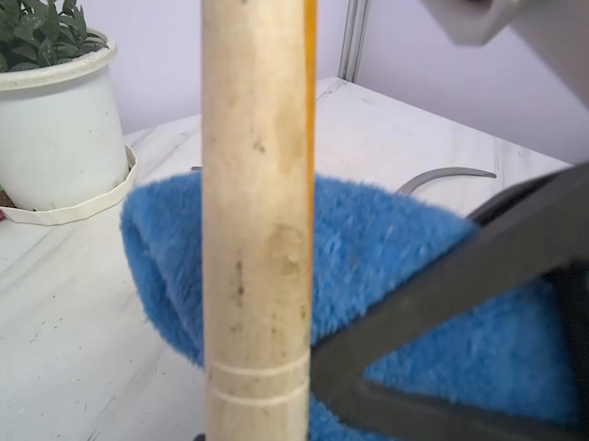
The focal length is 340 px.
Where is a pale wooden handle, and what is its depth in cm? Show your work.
Position in the image: (257, 171)
Edge pixels: (203, 265), (311, 265)
Size in the image = 311 - 203 = 108 px
True size ≈ 2.0 cm
Depth = focal length * true size / size in the image = 340 * 2.0 / 108 = 6.3 cm
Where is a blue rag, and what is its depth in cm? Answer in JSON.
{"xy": [479, 360], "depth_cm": 7.6}
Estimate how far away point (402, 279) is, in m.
0.08
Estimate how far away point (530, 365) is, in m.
0.07
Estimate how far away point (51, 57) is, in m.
0.29
